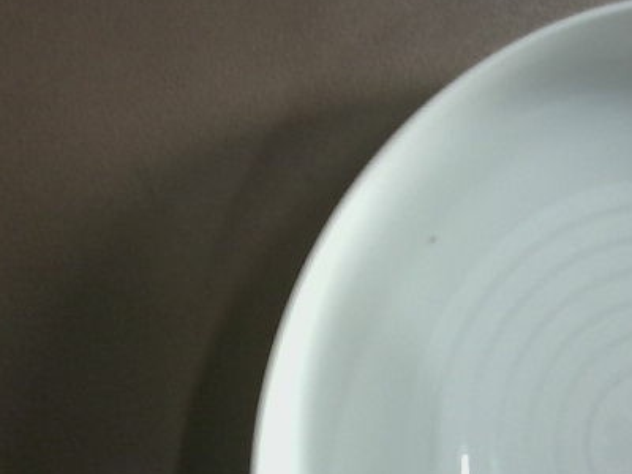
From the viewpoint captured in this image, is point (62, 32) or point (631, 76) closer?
point (62, 32)

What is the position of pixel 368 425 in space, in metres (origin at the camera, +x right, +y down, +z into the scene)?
(0.012, 0.043, 0.172)

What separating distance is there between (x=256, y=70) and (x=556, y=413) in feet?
0.35

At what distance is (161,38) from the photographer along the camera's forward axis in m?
0.16

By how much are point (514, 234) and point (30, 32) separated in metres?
0.12

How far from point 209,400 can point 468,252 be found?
0.07 meters

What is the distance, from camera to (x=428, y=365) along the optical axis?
17.5cm

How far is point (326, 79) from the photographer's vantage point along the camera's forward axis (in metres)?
0.17

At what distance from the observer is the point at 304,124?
166mm

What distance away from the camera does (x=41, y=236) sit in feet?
0.50

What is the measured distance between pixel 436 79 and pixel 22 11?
0.303 feet

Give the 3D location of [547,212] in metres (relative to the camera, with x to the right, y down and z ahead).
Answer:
(0.054, -0.006, 0.180)

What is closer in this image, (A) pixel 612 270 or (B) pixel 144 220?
(B) pixel 144 220

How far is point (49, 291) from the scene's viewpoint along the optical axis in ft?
0.50

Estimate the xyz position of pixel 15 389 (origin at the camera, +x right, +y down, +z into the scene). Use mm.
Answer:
(-63, 32, 153)

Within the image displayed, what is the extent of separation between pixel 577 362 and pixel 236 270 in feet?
0.28

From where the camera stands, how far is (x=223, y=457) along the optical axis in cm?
16.6

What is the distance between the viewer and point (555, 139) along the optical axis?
6.98 inches

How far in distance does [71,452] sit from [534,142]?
124mm

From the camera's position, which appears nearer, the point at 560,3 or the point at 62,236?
the point at 62,236

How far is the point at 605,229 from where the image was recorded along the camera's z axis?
0.602 ft
